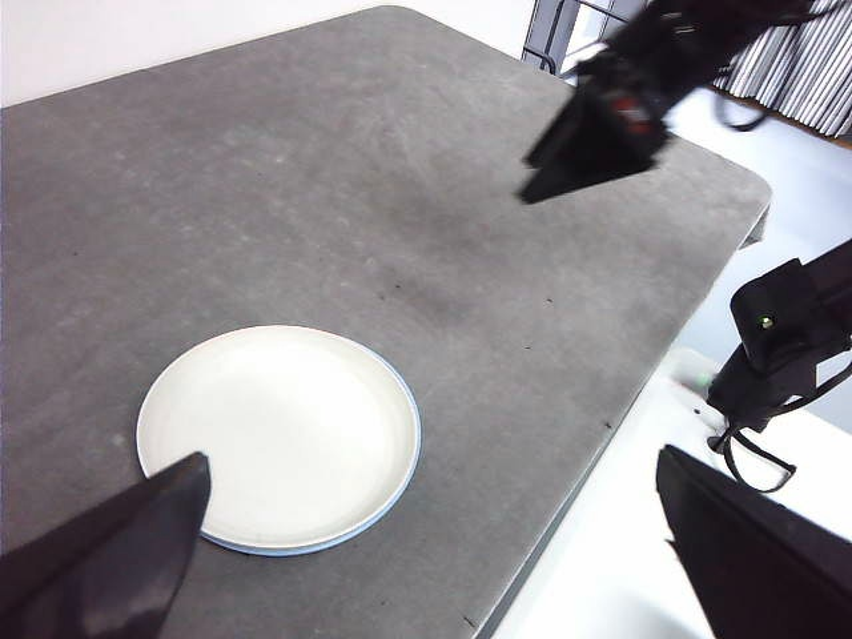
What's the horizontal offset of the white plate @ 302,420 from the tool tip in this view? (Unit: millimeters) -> left by 110 millimeters
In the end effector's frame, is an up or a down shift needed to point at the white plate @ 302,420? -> down
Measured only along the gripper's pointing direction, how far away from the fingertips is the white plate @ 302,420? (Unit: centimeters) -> 32.9 centimeters
